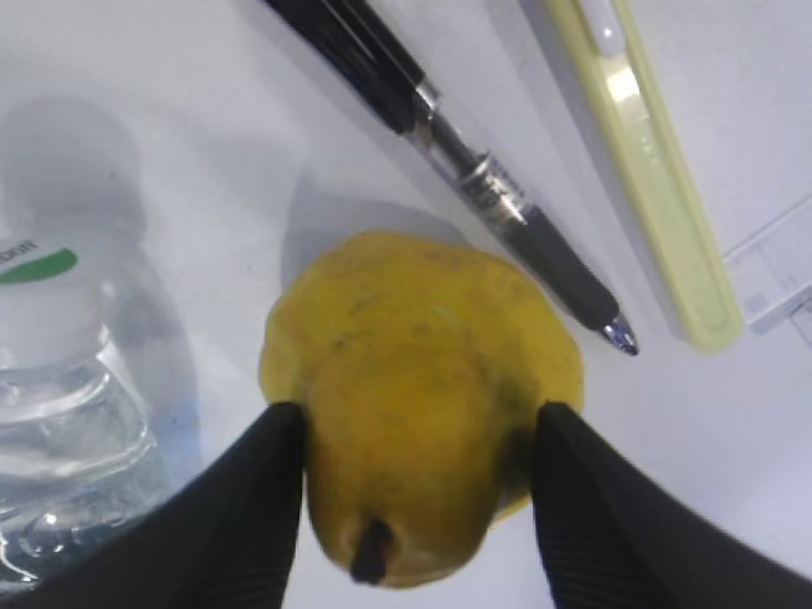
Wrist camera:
> Before I do anything, I need to know how wide the yellow pear is.
A) 1.0 inches B) 2.6 inches C) 1.6 inches
B)
> Determine whether the yellow-green knife or the yellow pear is closer to the camera.
A) the yellow-green knife B) the yellow pear
B)
